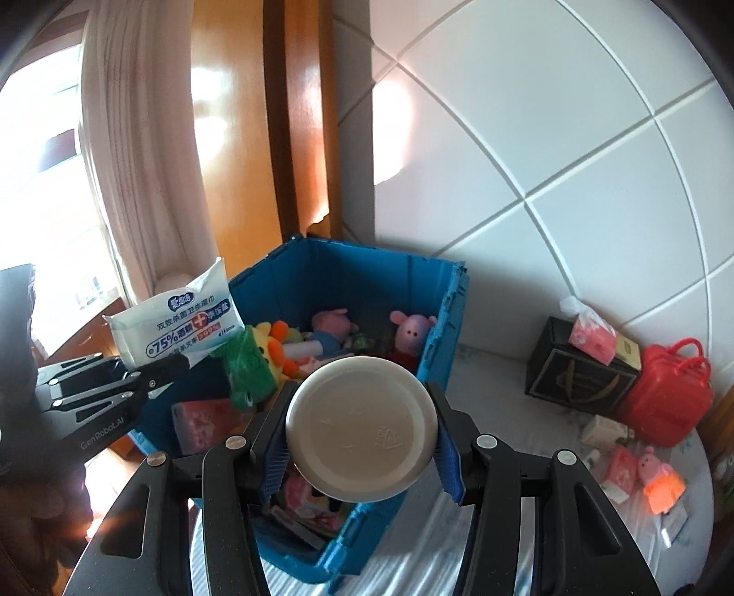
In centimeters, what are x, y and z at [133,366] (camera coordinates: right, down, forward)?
(-15.6, 3.7, 14.4)

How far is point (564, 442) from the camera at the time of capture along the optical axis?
49.2cm

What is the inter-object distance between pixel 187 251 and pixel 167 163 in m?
0.476

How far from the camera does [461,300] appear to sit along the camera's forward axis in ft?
1.520

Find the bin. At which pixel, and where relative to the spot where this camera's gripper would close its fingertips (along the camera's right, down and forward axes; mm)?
(445, 321), offset (120, -25, 264)

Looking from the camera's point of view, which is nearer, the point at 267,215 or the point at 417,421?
the point at 417,421

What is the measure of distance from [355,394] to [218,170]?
0.798m

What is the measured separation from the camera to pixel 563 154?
0.401m

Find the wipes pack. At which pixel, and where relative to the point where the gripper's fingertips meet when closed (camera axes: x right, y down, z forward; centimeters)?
(177,328), offset (-13.3, -2.6, 4.2)

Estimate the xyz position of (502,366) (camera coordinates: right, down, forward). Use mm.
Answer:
(390, 148, 705)

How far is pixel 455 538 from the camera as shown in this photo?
0.370 metres

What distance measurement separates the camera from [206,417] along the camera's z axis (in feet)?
1.319

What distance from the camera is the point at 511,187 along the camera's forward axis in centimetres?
50.4

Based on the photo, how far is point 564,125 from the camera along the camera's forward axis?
0.363m

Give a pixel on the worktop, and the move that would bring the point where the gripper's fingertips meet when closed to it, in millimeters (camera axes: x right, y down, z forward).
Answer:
(486,376), offset (331, 130, 553)

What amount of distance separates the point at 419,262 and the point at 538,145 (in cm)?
37.4

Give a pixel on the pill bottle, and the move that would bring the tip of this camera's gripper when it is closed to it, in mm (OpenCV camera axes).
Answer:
(360, 429), offset (-1, 0, -46)

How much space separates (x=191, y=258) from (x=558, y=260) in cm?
152.3

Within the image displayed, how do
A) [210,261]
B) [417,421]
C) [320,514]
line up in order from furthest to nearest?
[210,261] → [320,514] → [417,421]

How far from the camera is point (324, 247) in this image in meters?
0.667

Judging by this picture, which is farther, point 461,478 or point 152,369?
point 152,369
